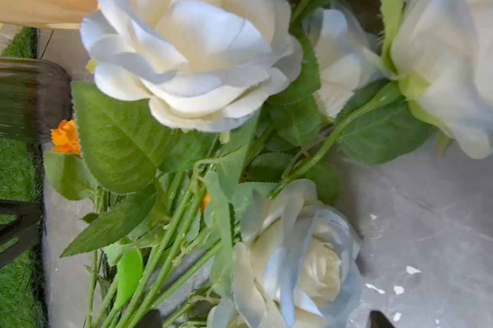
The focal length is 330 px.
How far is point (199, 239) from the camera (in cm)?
23.3
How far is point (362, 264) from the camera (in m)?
0.189
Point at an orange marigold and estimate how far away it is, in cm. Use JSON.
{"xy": [66, 138], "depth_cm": 30.2}
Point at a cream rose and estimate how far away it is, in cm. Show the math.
Position in the image: (298, 286)
Edges: (233, 280), (358, 253)
Size in pixels = √((358 - 233)² + (280 - 253)²) = 128 px
Real size ≈ 6.2 cm
Depth = focal length × real size / size in pixels = 330 × 6.2 / 128 = 16.0 cm
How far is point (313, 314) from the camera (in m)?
0.146
